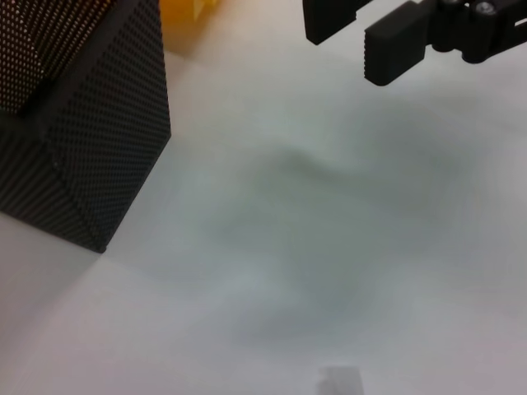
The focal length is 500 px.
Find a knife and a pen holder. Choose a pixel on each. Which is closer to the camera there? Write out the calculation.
Knife: at (338, 381), depth: about 21.8 cm
Pen holder: at (83, 140), depth: about 16.3 cm
Depths: 16.3 < 21.8
Closer: pen holder
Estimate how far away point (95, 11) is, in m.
0.201
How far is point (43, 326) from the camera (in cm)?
21.6
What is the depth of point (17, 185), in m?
0.183
